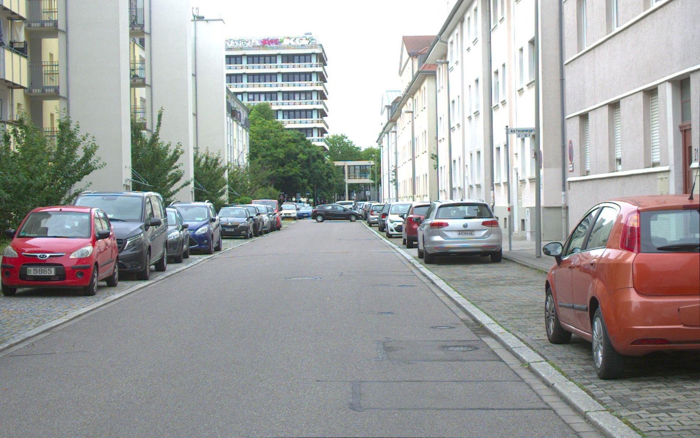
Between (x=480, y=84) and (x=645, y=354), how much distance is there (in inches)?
1834

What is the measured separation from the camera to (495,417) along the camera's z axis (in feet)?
29.4

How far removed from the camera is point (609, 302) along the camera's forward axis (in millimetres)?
10051

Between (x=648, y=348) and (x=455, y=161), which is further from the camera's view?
(x=455, y=161)

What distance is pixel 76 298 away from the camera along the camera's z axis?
69.0ft

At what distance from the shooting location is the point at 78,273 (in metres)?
21.1

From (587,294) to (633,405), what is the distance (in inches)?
73.8

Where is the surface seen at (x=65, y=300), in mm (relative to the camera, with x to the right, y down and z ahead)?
(-4647, 1403, 20591)

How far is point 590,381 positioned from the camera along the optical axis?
10282 mm

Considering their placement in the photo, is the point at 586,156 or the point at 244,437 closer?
the point at 244,437

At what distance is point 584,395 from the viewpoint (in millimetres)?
9690

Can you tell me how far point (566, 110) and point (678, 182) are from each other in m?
16.0

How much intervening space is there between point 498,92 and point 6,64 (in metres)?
19.5

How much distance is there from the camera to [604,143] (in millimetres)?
29159

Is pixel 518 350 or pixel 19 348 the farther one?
pixel 19 348

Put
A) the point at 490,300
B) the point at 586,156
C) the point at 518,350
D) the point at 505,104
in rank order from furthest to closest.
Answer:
the point at 505,104 > the point at 586,156 > the point at 490,300 > the point at 518,350

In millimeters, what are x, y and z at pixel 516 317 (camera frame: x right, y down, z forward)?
(2161, 1298, 15971)

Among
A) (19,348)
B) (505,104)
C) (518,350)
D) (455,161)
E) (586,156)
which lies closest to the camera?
(518,350)

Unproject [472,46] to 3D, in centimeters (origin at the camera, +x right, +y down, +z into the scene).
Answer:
(602, -802, 6005)

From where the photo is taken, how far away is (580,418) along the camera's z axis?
893cm

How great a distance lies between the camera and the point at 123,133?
52309 millimetres

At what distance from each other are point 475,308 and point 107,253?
752 centimetres

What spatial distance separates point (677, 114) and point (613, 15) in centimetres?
596
